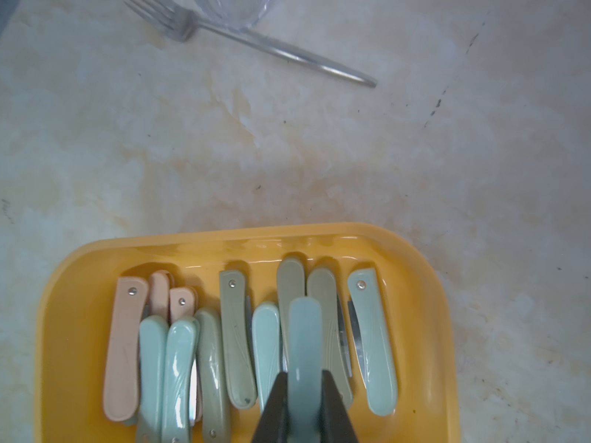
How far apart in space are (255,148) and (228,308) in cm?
12.4

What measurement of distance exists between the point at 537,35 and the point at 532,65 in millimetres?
21

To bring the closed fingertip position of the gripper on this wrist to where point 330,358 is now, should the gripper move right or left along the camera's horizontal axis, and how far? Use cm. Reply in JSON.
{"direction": "right", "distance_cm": 2.1}

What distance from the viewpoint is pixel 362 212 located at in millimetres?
193

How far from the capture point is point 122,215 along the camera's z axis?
23.6cm

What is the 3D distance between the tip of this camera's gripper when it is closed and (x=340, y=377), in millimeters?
97

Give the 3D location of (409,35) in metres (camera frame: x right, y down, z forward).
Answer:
(0.091, -0.137, 0.199)

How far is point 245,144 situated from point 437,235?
0.553 ft

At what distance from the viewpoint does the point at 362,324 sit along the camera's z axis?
6.89 inches

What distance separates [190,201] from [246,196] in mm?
52

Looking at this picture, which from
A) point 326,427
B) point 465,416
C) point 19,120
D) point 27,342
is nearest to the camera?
point 326,427

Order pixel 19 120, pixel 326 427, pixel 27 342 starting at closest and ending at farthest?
1. pixel 326 427
2. pixel 27 342
3. pixel 19 120

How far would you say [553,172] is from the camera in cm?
17.1

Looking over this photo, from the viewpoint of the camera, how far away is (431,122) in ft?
0.623

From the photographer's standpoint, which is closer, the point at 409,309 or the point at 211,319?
the point at 409,309

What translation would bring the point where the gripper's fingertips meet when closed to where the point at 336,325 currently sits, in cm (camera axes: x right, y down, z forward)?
(2.5, 1.5, 8.2)

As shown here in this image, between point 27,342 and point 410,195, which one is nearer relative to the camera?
point 410,195

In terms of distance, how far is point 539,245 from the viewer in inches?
6.60

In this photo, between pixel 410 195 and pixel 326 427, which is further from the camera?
pixel 410 195

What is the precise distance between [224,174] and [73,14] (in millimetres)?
225

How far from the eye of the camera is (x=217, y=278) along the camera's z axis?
0.677 ft

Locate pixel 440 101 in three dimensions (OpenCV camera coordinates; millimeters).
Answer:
(112, -85, 190)

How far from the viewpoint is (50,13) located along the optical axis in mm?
272

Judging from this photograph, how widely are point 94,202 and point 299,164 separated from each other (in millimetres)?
197

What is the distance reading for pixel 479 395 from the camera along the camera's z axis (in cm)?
16.5

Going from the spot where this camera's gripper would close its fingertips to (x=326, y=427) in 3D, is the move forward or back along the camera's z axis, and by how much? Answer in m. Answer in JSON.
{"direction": "back", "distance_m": 0.029}

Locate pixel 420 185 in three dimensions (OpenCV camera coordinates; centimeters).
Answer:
(9.6, -2.5, 18.7)
